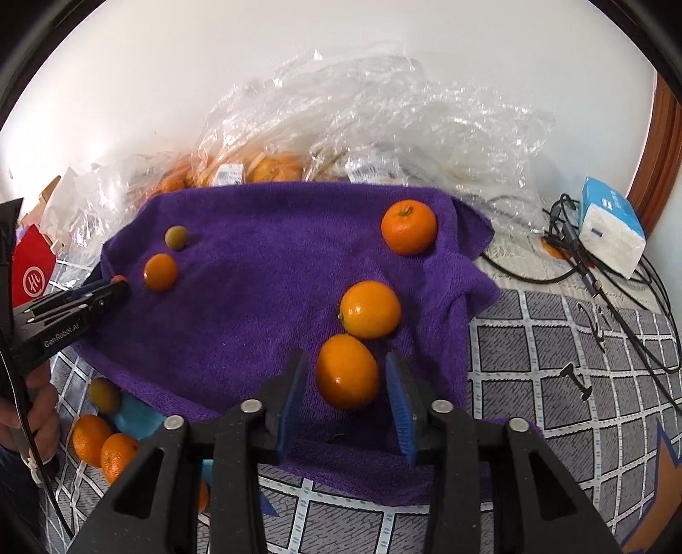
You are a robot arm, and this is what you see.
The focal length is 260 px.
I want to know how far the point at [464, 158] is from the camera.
Approximately 25.2 centimeters.
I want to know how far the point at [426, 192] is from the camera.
Approximately 20.2 centimeters.
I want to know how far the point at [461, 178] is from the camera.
Approximately 25.7 centimeters.
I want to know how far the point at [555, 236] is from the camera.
Approximately 21.4 centimeters.
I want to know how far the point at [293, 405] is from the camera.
Approximately 7.9 centimeters.
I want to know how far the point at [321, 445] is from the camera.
Approximately 9.0 centimeters.
